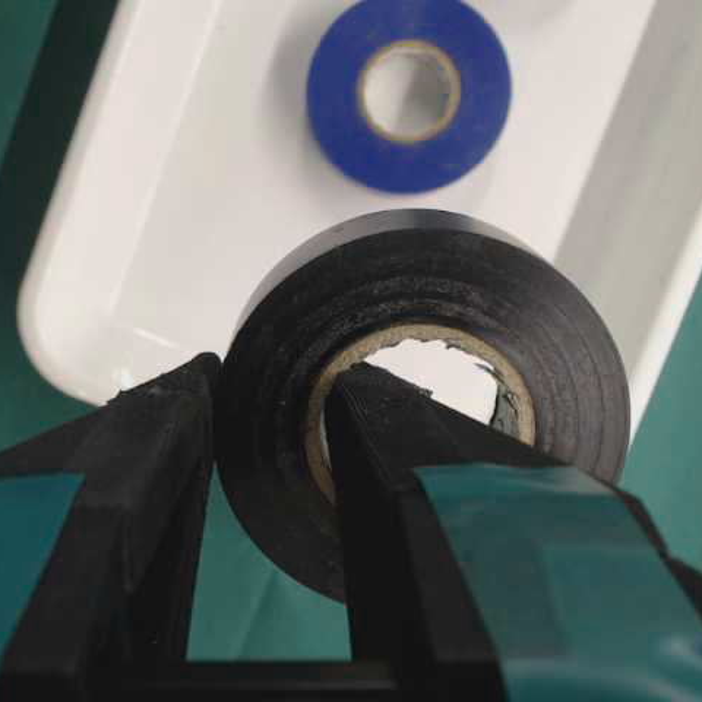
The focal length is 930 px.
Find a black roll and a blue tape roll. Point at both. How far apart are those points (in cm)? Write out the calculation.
Black roll: at (392, 269), depth: about 14.1 cm
Blue tape roll: at (369, 157), depth: about 34.5 cm
Gap in the image plane: about 6.2 cm
Depth gap = 34.5 - 14.1 = 20.4 cm
Straight-line distance = sqrt(gap in the image plane^2 + depth gap^2) = sqrt(6.2^2 + 20.4^2) = 21.3 cm
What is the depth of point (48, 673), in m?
0.07
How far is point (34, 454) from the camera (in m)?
0.11
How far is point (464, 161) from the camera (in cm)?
34.5
